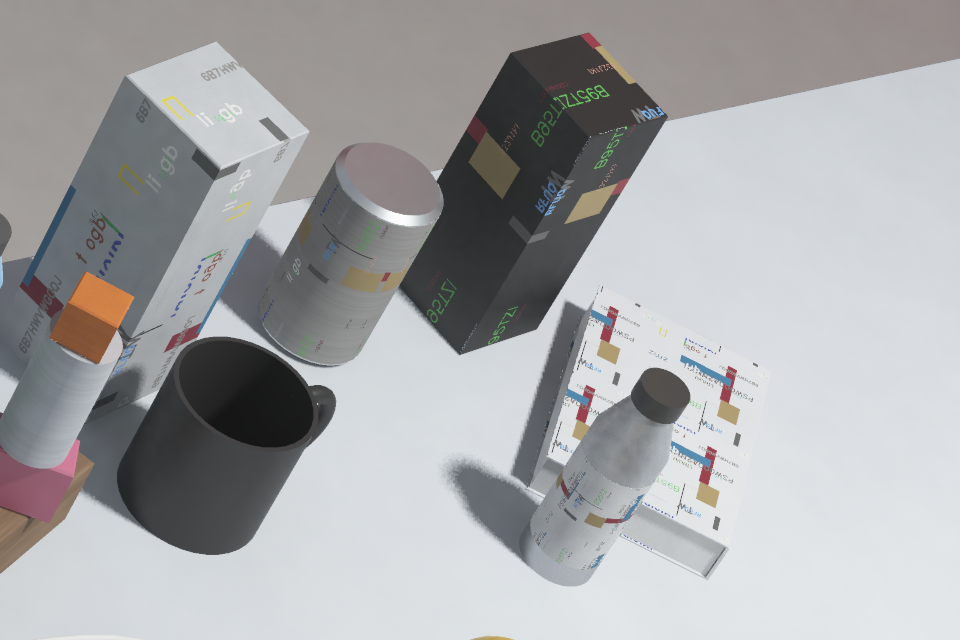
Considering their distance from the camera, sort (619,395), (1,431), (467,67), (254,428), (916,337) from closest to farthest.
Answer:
1. (1,431)
2. (254,428)
3. (619,395)
4. (916,337)
5. (467,67)

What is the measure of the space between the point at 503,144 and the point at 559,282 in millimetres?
116

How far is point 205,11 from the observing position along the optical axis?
3.77m

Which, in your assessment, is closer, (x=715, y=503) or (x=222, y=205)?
(x=222, y=205)

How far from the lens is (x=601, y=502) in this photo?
7.269 feet

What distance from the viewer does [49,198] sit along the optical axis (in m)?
3.48

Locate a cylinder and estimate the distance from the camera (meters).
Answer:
(53,401), 1.988 meters

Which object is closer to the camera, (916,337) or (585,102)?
(585,102)

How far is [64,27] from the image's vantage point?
3.66 meters

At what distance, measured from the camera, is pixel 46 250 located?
85.02 inches

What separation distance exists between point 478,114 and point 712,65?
70.19 inches

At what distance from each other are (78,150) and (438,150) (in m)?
0.39

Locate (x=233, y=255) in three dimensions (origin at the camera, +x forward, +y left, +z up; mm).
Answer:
(2166, 133, 35)

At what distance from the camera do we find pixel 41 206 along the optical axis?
11.368 feet

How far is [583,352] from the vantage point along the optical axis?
236.9 centimetres

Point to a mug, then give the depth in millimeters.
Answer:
(220, 444), 2098 millimeters

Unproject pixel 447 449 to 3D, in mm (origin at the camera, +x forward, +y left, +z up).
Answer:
(2299, 19, -74)

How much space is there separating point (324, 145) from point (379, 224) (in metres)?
1.48

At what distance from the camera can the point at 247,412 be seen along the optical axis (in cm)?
218.5
